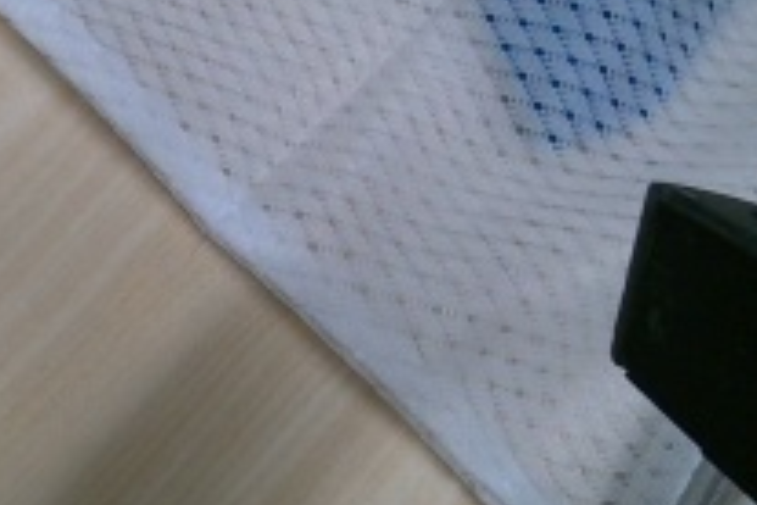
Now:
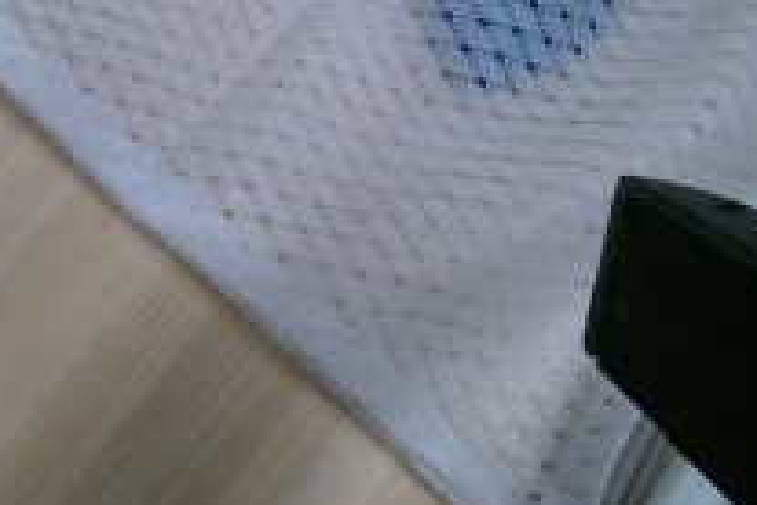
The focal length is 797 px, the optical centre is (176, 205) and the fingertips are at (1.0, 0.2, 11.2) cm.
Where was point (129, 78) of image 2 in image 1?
[224, 117]
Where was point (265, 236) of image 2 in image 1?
[347, 269]
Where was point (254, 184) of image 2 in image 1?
[338, 221]
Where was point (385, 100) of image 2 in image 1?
[460, 150]
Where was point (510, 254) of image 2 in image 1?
[577, 299]
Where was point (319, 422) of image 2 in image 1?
[391, 448]
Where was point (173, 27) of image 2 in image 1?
[265, 73]
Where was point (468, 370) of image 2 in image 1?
[533, 408]
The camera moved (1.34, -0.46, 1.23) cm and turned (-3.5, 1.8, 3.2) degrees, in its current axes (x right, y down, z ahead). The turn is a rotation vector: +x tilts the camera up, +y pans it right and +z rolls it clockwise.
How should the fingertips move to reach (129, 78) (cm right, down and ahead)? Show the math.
Match in image 1: (224, 117)
Lens distortion: small
With the camera's turn undone = (224, 117) rotated by (3.5, -1.8, -3.2) degrees = (193, 66)
Shift in x = 193 - 129 = 64 px
Pixels from centre = 193 - 176 = 17 px
Depth = (focal length * move right - pixels from centre * move ahead) / shift = (797 * 1.34 - 17 * 1.23) / 64 = (1067.98 - 20.91) / 64 = 1047.07 / 64 = 16.4 cm
Right of the camera = (x - centre x) * depth / focal length = (129 - 176) * 16.4 / 797 = -1.0 cm
Down from the camera = (y - centre y) * depth / focal length = (78 - 205) * 16.4 / 797 = -2.6 cm
From the fingertips = (right, down, depth) - fingertips = (-1.0, -2.6, 16.4) - (1.0, 0.2, 11.2) = (-2.0, -2.8, 5.2) cm
Would closing now pinch that exact spot? no
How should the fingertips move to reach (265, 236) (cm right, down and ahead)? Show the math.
Match in image 1: (347, 269)
Lens distortion: small
With the camera's turn undone = (347, 269) rotated by (3.5, -1.8, -3.2) degrees = (322, 211)
Shift in x = 322 - 265 = 57 px
Pixels from centre = 322 - 176 = 146 px
Depth = (focal length * move right - pixels from centre * move ahead) / shift = (797 * 1.34 - 146 * 1.23) / 57 = (1067.98 - 179.58) / 57 = 888.4 / 57 = 15.6 cm
Right of the camera = (x - centre x) * depth / focal length = (265 - 176) * 15.6 / 797 = 1.7 cm
Down from the camera = (y - centre y) * depth / focal length = (236 - 205) * 15.6 / 797 = 0.6 cm
From the fingertips = (right, down, depth) - fingertips = (1.7, 0.6, 15.6) - (1.0, 0.2, 11.2) = (0.7, 0.4, 4.4) cm
Would closing now pinch that exact spot? no
